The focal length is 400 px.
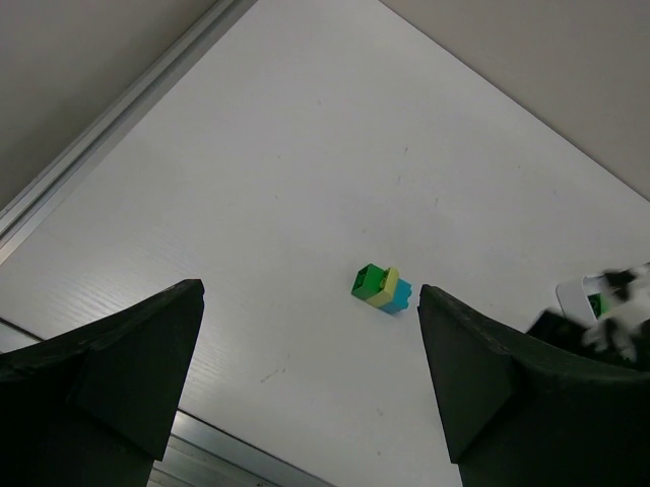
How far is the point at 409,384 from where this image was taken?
0.452 m

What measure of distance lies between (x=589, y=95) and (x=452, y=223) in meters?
0.366

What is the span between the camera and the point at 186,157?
44.7cm

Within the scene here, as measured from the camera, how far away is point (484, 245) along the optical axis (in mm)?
571

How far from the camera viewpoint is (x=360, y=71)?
60.0 cm

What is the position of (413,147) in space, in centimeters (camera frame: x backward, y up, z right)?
(-58.6, 14.7, 13.1)

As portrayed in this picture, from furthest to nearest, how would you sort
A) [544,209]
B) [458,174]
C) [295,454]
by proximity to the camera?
[544,209] > [458,174] > [295,454]

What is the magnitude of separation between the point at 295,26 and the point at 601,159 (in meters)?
0.618

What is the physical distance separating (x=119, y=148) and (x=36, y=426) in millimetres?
418

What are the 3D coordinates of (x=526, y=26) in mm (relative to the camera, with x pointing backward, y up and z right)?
(-623, 348, 318)

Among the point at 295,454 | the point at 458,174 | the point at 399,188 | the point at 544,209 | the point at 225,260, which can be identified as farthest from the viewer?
the point at 544,209

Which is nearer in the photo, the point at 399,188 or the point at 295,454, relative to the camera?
the point at 295,454

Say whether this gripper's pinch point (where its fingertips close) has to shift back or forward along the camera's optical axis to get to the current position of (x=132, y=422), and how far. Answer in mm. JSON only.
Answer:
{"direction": "back", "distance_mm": 52}

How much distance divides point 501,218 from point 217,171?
1.374 feet

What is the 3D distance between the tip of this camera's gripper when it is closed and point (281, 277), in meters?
0.294

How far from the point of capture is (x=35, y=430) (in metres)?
0.065

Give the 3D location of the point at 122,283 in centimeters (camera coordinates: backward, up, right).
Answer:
(-37.8, -3.5, -19.3)

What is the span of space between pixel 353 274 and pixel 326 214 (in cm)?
8.1

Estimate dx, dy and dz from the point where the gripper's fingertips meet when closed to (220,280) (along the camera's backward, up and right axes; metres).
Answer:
(-0.265, -0.018, -0.102)

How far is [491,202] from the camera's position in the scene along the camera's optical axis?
60.8 centimetres

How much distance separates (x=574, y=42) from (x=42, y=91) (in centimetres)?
71.5

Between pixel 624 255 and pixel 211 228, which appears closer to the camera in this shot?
pixel 211 228

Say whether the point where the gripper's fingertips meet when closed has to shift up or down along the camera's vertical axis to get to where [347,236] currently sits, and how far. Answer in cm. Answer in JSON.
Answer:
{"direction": "up", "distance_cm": 2.9}

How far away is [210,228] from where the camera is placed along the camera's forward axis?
0.429m

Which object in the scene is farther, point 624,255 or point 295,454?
point 624,255

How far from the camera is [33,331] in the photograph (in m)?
0.340

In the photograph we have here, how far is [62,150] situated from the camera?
429mm
